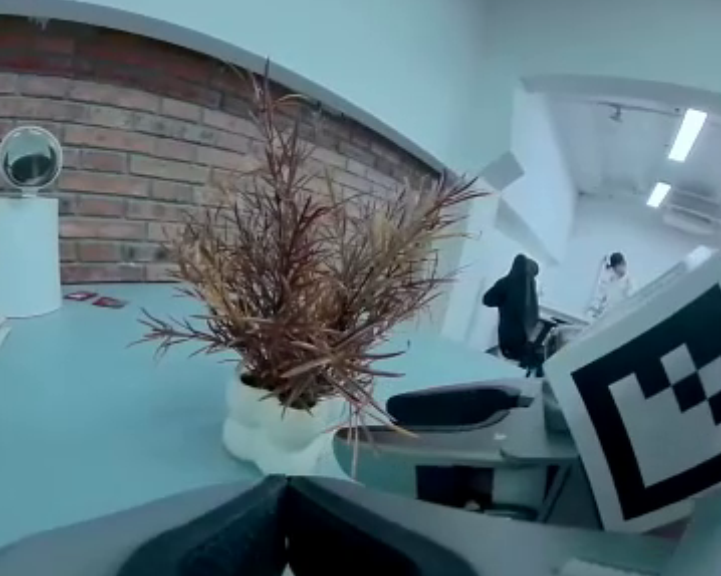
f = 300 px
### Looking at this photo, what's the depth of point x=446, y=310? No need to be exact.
184 centimeters

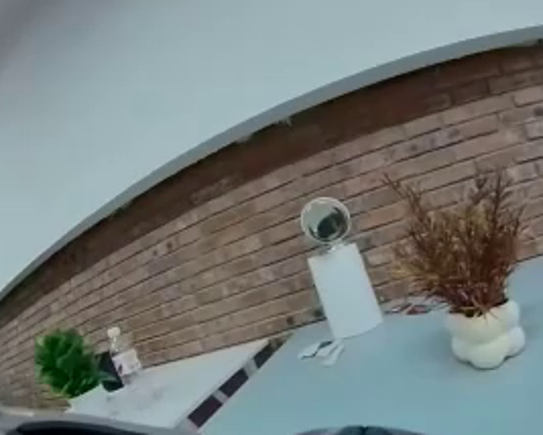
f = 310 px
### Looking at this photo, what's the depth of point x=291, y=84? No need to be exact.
88 centimeters

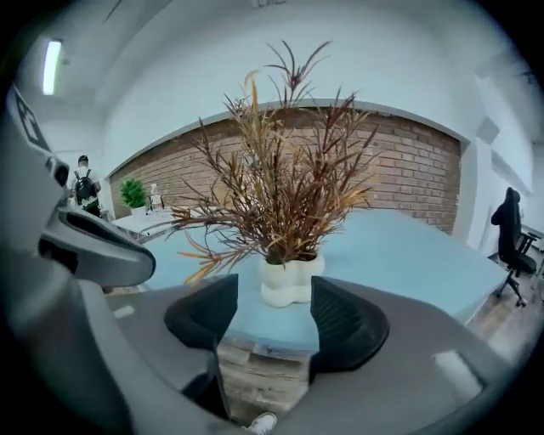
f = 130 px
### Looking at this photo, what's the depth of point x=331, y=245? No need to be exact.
32 centimeters

